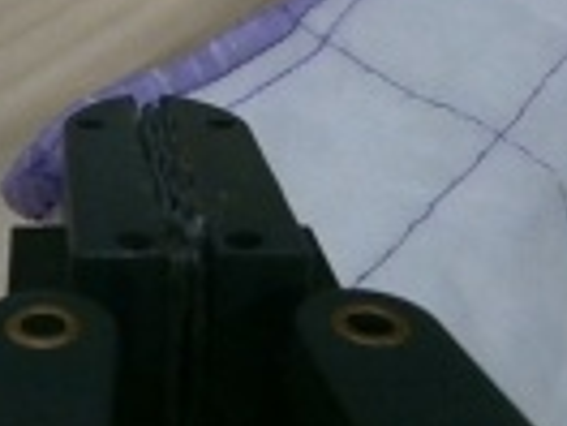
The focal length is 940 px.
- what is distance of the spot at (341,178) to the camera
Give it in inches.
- 6in.
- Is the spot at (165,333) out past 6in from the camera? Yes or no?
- No.
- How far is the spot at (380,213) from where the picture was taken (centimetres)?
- 15cm.
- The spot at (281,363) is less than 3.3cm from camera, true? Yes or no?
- No.
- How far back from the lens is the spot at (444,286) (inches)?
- 6in.
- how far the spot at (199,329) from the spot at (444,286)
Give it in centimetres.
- 7cm.
